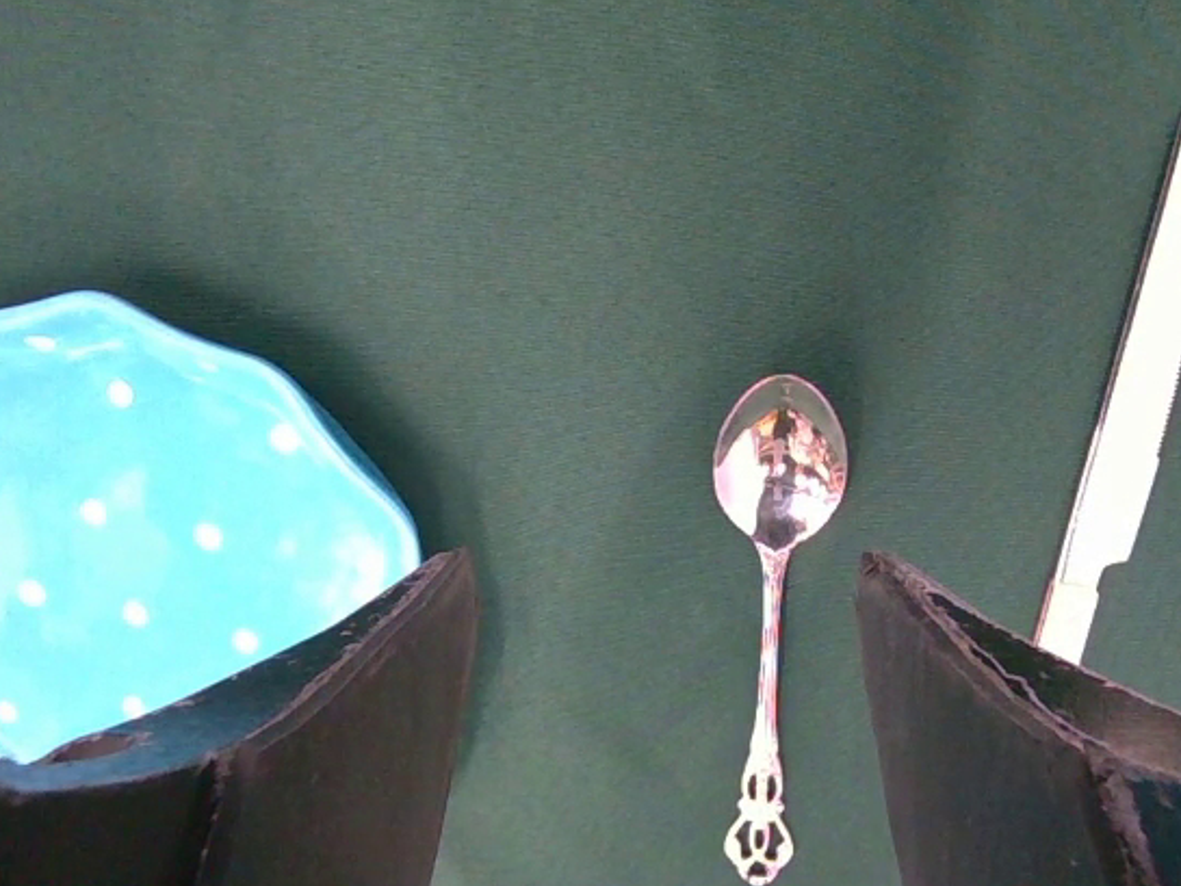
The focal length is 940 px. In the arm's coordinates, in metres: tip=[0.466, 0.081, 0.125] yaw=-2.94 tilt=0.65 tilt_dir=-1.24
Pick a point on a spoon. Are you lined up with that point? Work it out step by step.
Spoon: at (776, 464)
Going straight down, the gripper lands at: (705, 433)
Error right in the image ≈ 0.020 m
Error up in the image ≈ -0.004 m
Image right, in the arm's axes = (cos(yaw), sin(yaw)) = (cos(-2.94), sin(-2.94)) = (-0.980, -0.200)
Image up, in the arm's axes = (-sin(yaw), cos(yaw)) = (0.200, -0.980)
Move = error right × image right + error up × image up = 0.020 × (-0.980, -0.200) + (-0.004) × (0.200, -0.980) = (-0.020, 0.000) m
Goal = tip + move = (0.466, 0.081) + (-0.020, 0.000) = (0.446, 0.081) m
Length of the move = √((-0.020)² + 0.000²) = 0.02000 m
Lined up (within 0.02 m)? 0.02000 ≥ 0.02, so no
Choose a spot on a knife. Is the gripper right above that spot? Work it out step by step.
Knife: at (1140, 388)
Going straight down, the gripper lands at: (705, 433)
Error right in the image ≈ 0.112 m
Error up in the image ≈ 0.014 m
Image right, in the arm's axes = (cos(yaw), sin(yaw)) = (cos(-2.94), sin(-2.94)) = (-0.980, -0.200)
Image up, in the arm's axes = (-sin(yaw), cos(yaw)) = (0.200, -0.980)
Move = error right × image right + error up × image up = 0.112 × (-0.980, -0.200) + 0.014 × (0.200, -0.980) = (-0.107, -0.036) m
Goal = tip + move = (0.466, 0.081) + (-0.107, -0.036) = (0.359, 0.045) m
Length of the move = √((-0.107)² + (-0.036)²) = 0.113 m
Lined up (within 0.02 m)? 0.113 ≥ 0.02, so no
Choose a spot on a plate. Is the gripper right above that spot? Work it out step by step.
Plate: at (100, 518)
Going straight down, the gripper lands at: (705, 433)
Error right in the image ≈ -0.176 m
Error up in the image ≈ -0.029 m
Image right, in the arm's axes = (cos(yaw), sin(yaw)) = (cos(-2.94), sin(-2.94)) = (-0.980, -0.200)
Image up, in the arm's axes = (-sin(yaw), cos(yaw)) = (0.200, -0.980)
Move = error right × image right + error up × image up = -0.176 × (-0.980, -0.200) + (-0.029) × (0.200, -0.980) = (0.167, 0.064) m
Goal = tip + move = (0.466, 0.081) + (0.167, 0.064) = (0.633, 0.145) m
Length of the move = √(0.167² + 0.064²) = 0.179 m
Lined up (within 0.02 m)? 0.179 ≥ 0.02, so no
